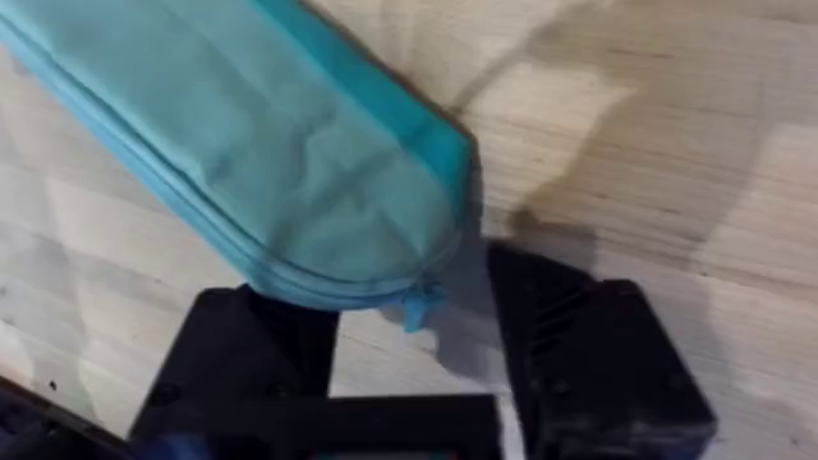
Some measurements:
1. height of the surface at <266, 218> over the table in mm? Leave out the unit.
84
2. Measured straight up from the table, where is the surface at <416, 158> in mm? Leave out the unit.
34
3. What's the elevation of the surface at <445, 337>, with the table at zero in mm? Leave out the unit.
0
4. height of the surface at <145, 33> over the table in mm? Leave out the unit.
73
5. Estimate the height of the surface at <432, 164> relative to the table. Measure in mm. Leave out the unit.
31
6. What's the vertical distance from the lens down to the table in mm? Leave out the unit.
196
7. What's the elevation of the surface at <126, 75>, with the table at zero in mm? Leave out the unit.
85
